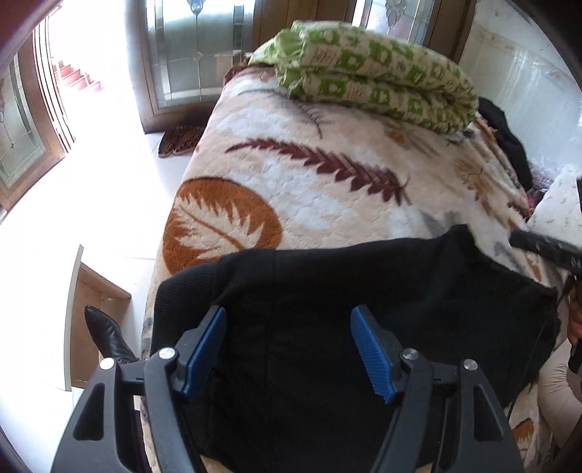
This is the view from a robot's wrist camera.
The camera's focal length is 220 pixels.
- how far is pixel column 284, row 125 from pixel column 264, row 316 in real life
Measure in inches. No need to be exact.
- 10 inches.
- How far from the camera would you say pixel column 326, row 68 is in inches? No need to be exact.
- 10 inches.
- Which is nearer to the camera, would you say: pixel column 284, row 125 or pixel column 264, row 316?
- Pixel column 264, row 316.
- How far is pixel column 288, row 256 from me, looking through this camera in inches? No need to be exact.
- 5 inches.
